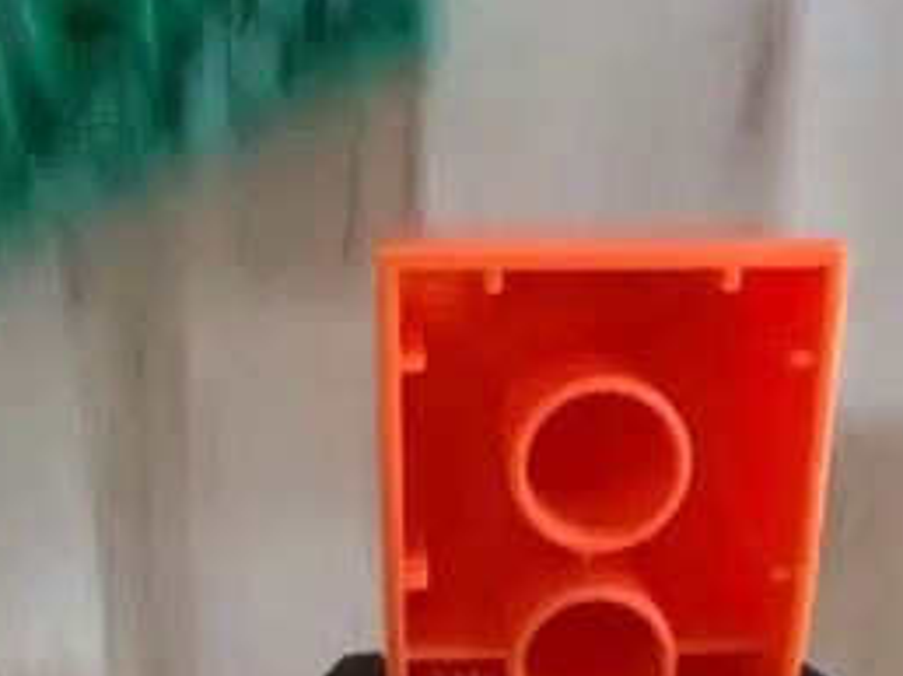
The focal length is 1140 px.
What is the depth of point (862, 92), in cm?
13.6
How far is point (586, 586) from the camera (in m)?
0.081
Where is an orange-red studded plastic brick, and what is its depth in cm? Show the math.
Location: (603, 366)
Edge pixels: (390, 630), (803, 630)
Size in pixels = 803 - 390 = 413 px
True size ≈ 3.0 cm
Distance = focal length × true size / size in pixels = 1140 × 3.0 / 413 = 8.3 cm
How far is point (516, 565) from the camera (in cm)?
8.5
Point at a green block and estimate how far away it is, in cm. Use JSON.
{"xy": [82, 36], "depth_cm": 11.3}
